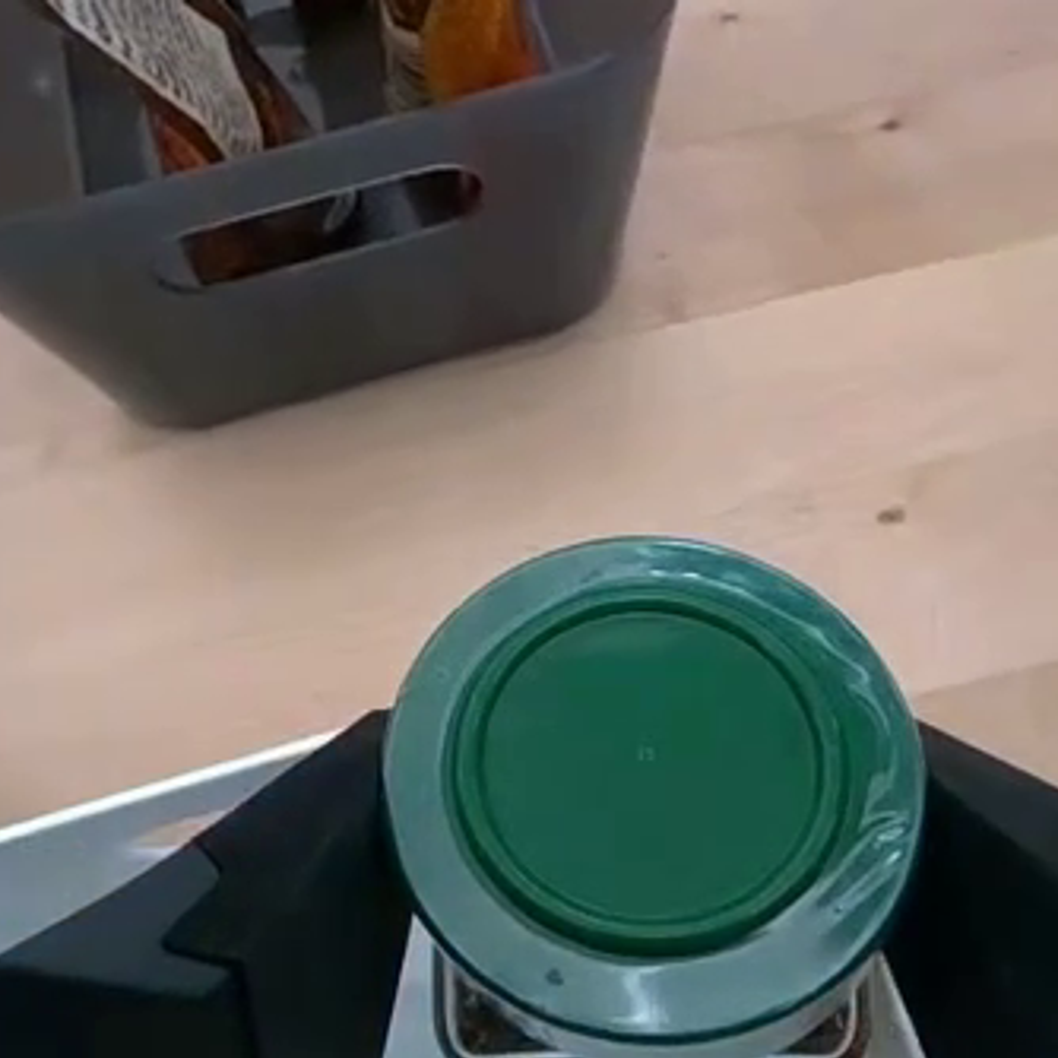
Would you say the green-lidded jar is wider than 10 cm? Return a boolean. false
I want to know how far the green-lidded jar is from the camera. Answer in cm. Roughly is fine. 8
